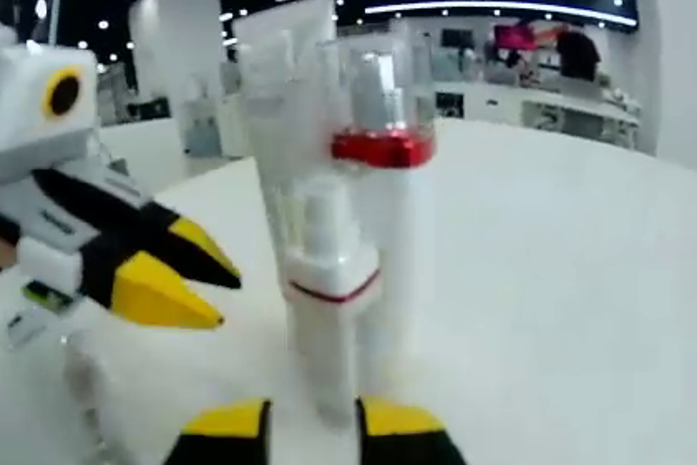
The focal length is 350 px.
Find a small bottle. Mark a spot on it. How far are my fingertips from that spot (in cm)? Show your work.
Where the fingertips would meet: at (343, 388), depth ≈ 12.8 cm
Small bottle: at (332, 264), depth ≈ 12.0 cm
Ahead = object depth - fingertip depth = 12.0 - 12.8 = -0.8 cm
Right of the fingertips ≈ -0.5 cm
Down from the fingertips ≈ -4.9 cm
Straight-line distance = √(ahead² + right² + down²) = √((-0.8)² + (-0.5)² + (-4.9)²) = 5.0 cm
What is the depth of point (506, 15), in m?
3.752
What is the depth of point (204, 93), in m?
3.829
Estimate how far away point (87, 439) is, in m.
0.154
